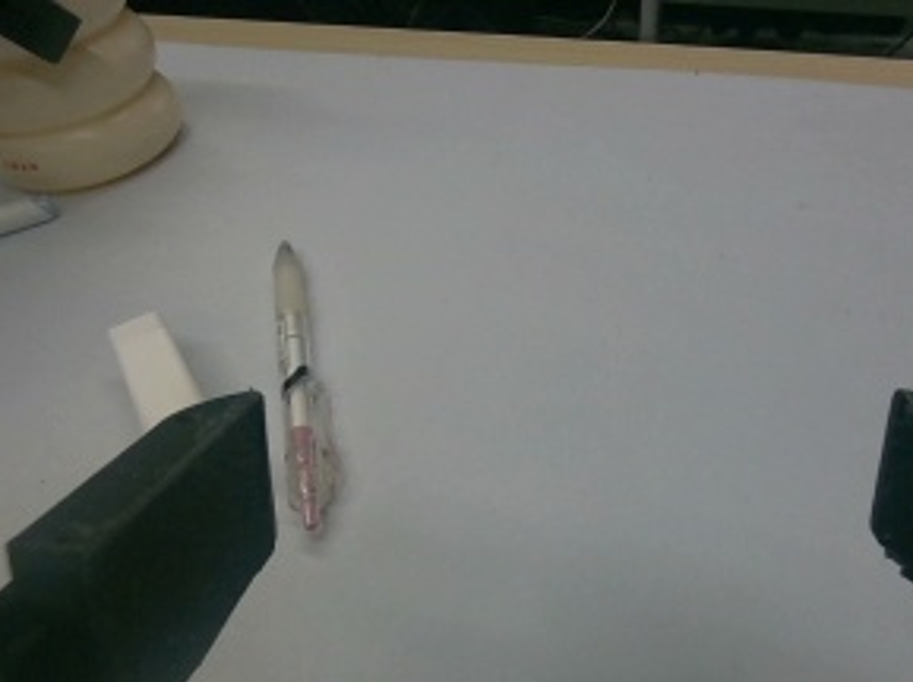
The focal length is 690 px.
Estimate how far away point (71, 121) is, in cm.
32.5
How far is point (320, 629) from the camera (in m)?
0.181
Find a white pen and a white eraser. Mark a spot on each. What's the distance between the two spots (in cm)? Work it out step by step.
White pen: pixel (311, 459), depth ≈ 21.3 cm
White eraser: pixel (162, 386), depth ≈ 22.3 cm
Gap across the image ≈ 5.6 cm
Depth gap = 22.3 - 21.3 = 1.0 cm
Distance = √(gap across the image² + depth gap²) = √(5.6² + 1.0²) = 5.7 cm
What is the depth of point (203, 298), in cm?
28.3
